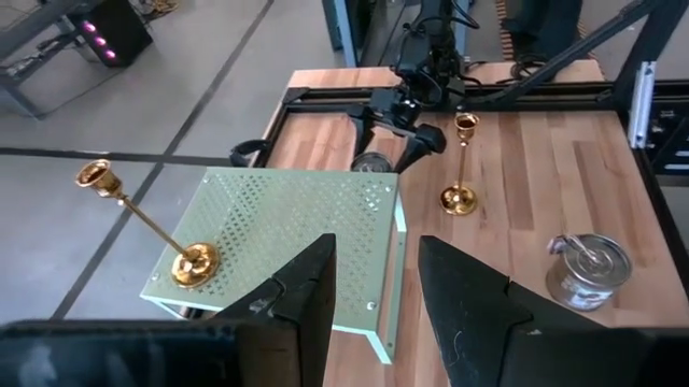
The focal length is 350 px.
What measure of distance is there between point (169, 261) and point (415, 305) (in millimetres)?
367

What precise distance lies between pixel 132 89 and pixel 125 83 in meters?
0.155

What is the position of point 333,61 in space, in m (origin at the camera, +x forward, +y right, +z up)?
(2.542, -0.098, 0.984)

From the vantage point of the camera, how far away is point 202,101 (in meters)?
2.513

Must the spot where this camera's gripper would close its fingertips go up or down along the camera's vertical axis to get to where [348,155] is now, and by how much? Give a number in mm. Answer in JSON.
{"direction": "up", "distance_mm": 109}

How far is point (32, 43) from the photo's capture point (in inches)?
113.74

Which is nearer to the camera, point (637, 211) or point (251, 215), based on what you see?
point (251, 215)

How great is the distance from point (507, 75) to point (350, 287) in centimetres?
69.1

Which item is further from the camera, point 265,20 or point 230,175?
point 265,20

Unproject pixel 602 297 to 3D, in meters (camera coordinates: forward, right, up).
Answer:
(0.454, 0.337, -0.133)

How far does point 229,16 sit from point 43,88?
1731 mm

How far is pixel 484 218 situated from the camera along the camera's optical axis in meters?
0.615

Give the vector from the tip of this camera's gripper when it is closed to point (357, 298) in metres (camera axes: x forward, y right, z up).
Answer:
(0.297, 0.003, -0.100)

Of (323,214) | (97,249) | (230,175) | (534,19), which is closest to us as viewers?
(323,214)

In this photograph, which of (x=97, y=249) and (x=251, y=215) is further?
(x=97, y=249)

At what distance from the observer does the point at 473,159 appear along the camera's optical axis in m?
0.702

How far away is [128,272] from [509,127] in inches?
69.62

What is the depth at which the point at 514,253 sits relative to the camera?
1.864 feet

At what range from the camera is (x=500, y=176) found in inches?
26.18

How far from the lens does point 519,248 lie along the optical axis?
1.873 ft

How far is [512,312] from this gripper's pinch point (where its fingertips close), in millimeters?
52

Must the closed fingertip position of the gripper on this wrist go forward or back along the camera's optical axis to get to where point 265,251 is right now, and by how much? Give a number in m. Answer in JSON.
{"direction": "forward", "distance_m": 0.360}

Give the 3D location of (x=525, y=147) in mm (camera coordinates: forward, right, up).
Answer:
(699, 361, 98)

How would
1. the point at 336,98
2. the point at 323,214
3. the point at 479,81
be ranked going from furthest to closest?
the point at 336,98, the point at 479,81, the point at 323,214

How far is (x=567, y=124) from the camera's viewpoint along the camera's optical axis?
718mm

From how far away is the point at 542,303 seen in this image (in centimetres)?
6.5

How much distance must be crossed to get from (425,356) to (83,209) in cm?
223.9
